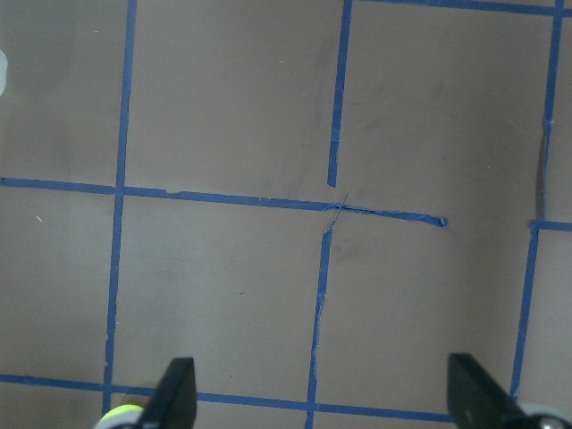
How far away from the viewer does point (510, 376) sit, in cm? 48.7 centimeters.
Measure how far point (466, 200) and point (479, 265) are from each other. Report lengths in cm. 7.7 centimeters.
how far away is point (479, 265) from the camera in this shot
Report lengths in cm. 47.8 centimeters.
